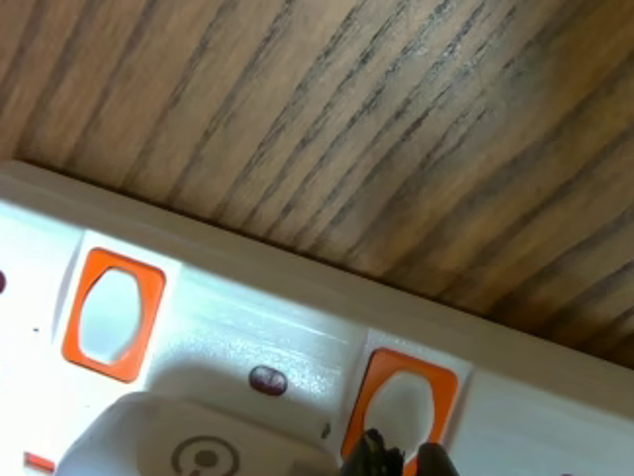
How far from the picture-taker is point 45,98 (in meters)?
0.135

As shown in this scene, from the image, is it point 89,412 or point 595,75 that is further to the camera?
point 89,412

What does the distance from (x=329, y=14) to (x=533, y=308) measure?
0.212 feet

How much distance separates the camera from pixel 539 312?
0.115 m

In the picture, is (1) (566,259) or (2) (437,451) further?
(1) (566,259)

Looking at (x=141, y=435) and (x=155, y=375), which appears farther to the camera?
(x=155, y=375)

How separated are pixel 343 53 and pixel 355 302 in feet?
0.144

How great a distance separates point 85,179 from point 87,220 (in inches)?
0.76

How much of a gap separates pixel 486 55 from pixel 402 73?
0.015 m

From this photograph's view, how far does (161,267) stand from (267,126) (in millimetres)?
32

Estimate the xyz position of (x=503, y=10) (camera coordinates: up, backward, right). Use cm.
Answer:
(3.7, -10.0, 3.0)

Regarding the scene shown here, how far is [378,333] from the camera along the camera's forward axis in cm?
10.7

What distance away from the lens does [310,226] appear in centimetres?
12.5

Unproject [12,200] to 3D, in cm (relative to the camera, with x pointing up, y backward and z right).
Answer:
(0.7, -12.4, -5.4)

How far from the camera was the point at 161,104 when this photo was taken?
12.7 cm

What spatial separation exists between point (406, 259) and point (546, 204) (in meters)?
0.029

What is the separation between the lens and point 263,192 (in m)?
0.126

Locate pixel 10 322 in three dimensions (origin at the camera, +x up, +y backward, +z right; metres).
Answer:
(-0.015, -0.124, -0.054)

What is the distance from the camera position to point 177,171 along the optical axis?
0.131 m

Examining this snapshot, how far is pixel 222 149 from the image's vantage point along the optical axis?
126mm

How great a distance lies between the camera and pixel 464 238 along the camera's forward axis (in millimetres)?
116
